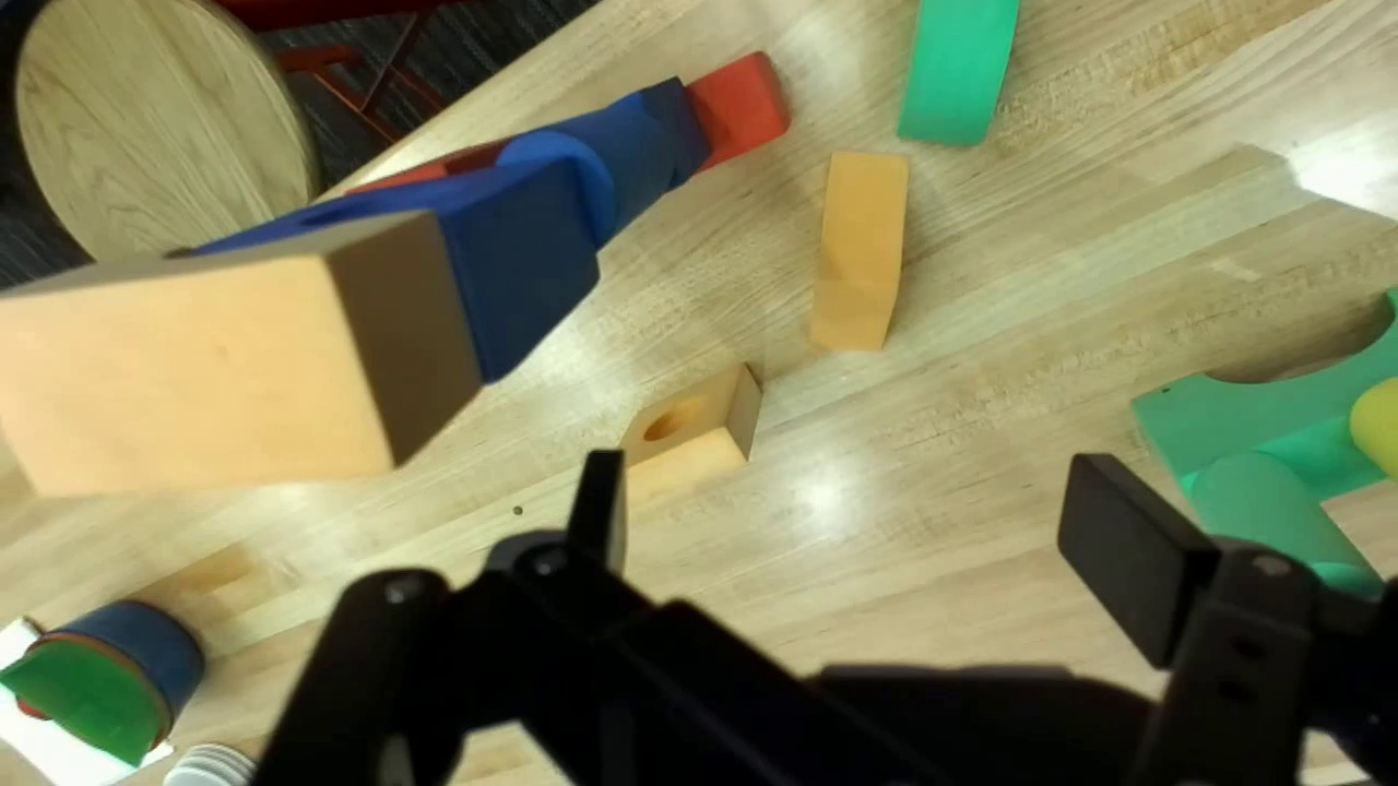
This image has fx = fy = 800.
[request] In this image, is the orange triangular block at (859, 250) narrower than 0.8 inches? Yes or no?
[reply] no
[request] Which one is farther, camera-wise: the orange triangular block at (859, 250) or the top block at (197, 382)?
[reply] orange triangular block
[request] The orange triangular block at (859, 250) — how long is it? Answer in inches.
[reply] 3.8
